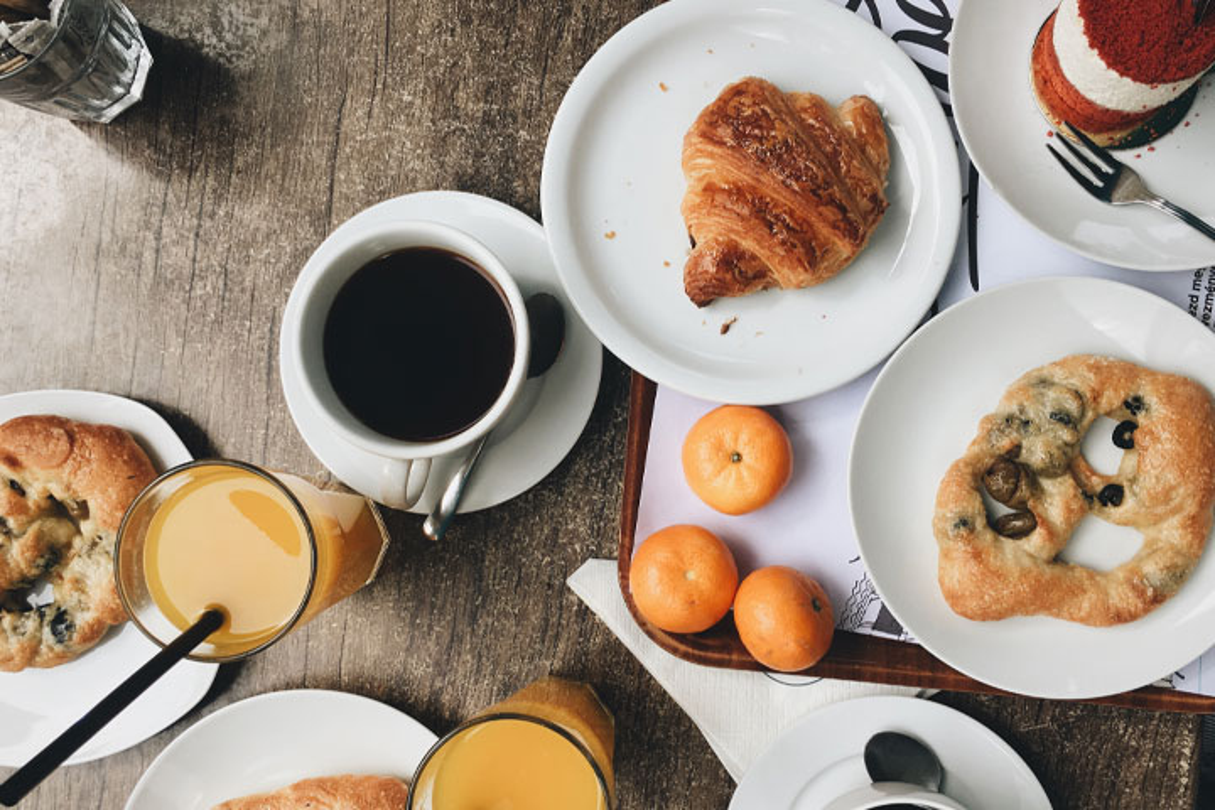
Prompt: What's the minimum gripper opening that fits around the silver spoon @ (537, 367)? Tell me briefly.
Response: roughly 1.3 in

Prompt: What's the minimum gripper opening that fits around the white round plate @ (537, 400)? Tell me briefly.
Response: roughly 5.9 in

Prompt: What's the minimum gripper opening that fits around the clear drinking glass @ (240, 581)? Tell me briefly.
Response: roughly 3.4 in

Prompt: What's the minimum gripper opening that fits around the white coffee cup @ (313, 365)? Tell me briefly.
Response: roughly 4.1 in

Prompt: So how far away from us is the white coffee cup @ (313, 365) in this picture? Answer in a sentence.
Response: The camera is 19.3 in from the white coffee cup @ (313, 365).

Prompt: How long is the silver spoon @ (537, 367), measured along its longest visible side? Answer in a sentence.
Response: I'd guess 4.9 in.

